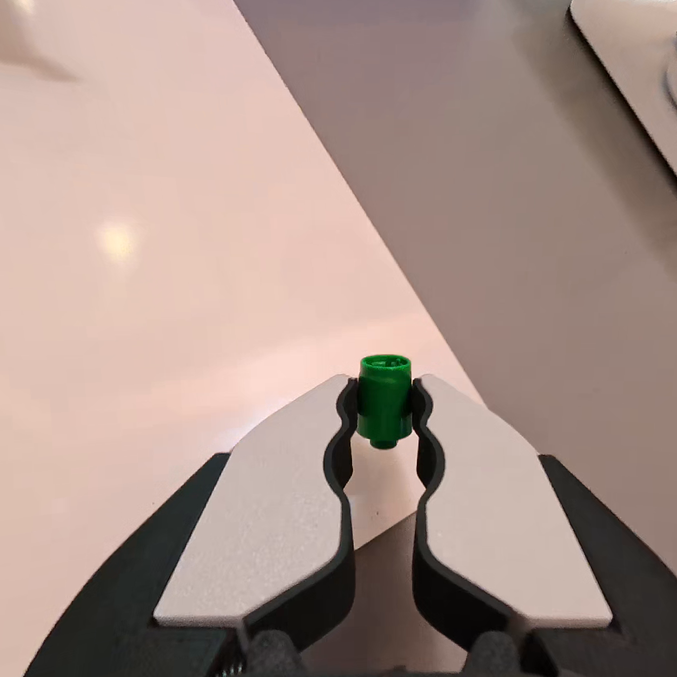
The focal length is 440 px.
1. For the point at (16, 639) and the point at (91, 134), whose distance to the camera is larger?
The point at (91, 134), I'd say.
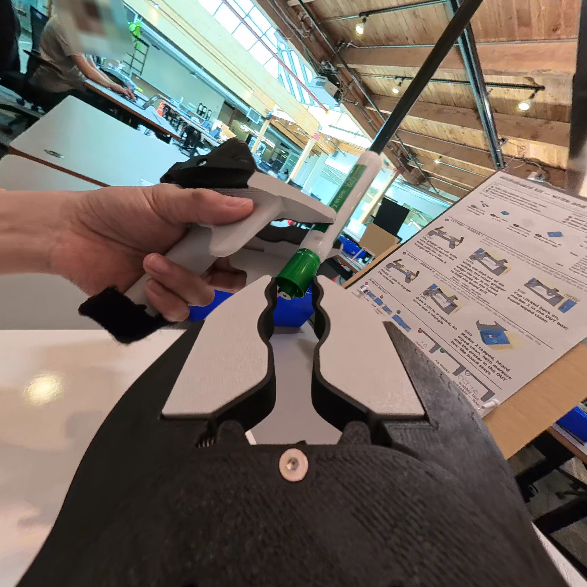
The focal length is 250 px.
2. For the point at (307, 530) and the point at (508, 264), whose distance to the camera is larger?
The point at (508, 264), I'd say.
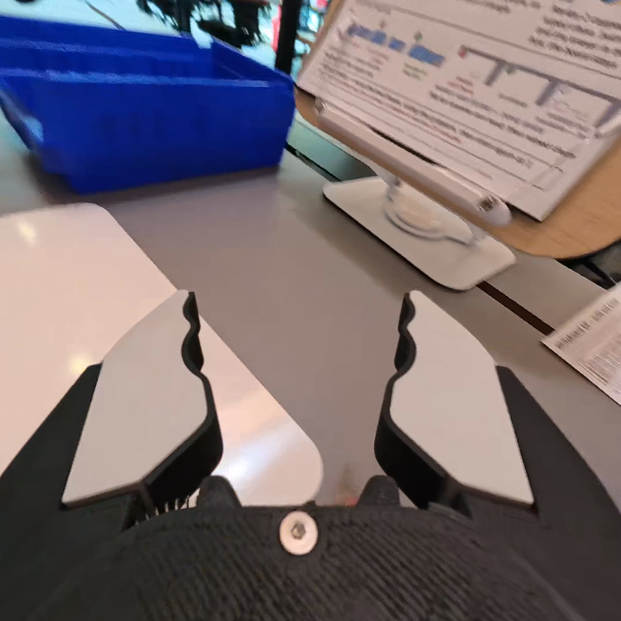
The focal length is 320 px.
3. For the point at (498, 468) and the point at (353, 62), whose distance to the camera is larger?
The point at (353, 62), I'd say.
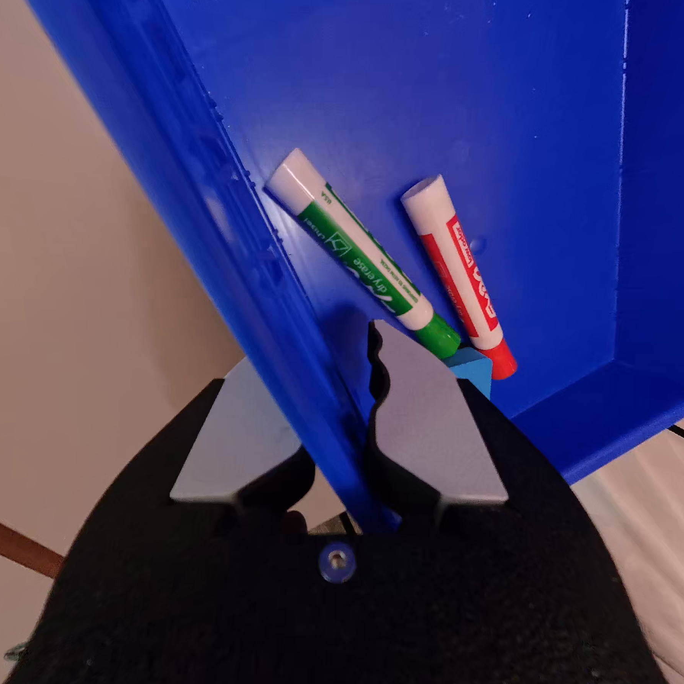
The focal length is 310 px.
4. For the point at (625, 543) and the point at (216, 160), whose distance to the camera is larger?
The point at (625, 543), I'd say.
